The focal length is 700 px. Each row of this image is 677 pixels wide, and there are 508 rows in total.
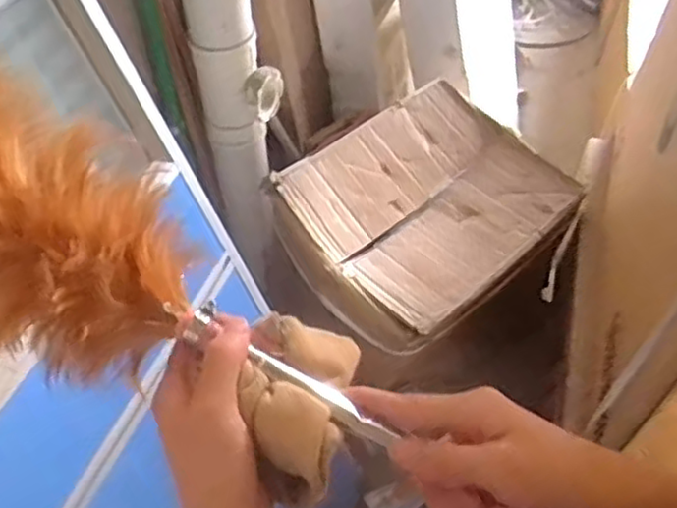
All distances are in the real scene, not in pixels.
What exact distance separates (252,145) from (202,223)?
440 mm

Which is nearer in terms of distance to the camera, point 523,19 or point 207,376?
point 207,376

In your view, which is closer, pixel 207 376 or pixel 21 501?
pixel 207 376

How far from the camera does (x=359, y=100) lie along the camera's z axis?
1742 mm

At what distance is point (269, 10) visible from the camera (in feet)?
4.53

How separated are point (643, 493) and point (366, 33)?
4.703ft

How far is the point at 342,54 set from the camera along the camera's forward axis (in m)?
1.68

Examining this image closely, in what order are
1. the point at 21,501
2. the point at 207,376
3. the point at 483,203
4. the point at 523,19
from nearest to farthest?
the point at 207,376 → the point at 21,501 → the point at 483,203 → the point at 523,19

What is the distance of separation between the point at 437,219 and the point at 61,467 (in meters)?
0.84

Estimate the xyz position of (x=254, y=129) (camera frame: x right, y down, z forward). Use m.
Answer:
(-0.157, -0.229, 1.312)

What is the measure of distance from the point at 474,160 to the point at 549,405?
0.54m

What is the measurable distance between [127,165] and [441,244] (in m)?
0.71

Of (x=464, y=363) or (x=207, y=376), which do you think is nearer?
(x=207, y=376)

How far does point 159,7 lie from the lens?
1.23 metres

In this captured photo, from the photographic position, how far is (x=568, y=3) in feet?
8.62

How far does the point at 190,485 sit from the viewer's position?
0.34m

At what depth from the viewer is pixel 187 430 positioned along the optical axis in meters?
0.34

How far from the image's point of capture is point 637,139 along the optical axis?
137.7 cm

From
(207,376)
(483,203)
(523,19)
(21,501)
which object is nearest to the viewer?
(207,376)

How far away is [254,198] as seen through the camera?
1.43 meters

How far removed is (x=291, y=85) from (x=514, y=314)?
2.577 ft

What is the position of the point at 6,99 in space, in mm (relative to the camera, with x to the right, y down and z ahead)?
(-180, -83, 381)

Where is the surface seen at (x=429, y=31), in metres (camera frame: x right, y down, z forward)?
(0.200, -0.491, 1.601)
